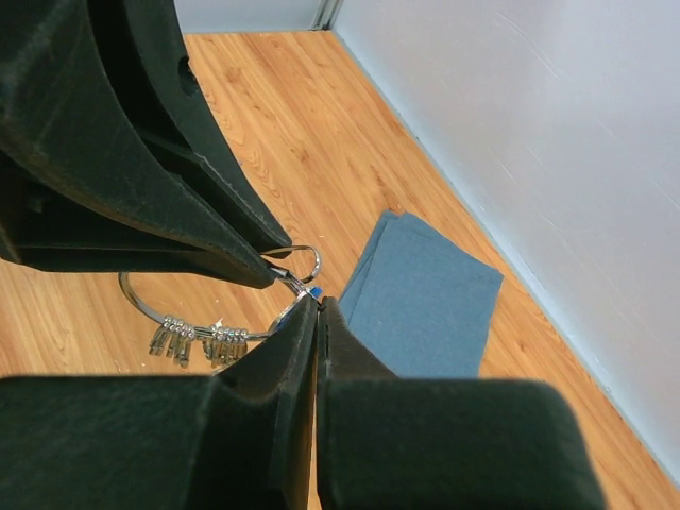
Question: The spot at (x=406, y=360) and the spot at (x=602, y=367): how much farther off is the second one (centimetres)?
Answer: 13.6 cm

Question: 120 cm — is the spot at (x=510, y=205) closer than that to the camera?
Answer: Yes

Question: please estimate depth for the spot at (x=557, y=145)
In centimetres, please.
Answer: 61.4 cm

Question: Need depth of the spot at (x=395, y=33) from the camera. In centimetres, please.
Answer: 77.5 cm

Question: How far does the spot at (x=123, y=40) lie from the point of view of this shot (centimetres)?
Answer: 7.1 cm

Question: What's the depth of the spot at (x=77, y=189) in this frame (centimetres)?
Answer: 6.8 cm

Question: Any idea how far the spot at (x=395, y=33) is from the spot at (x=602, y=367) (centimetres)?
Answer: 68.5 cm

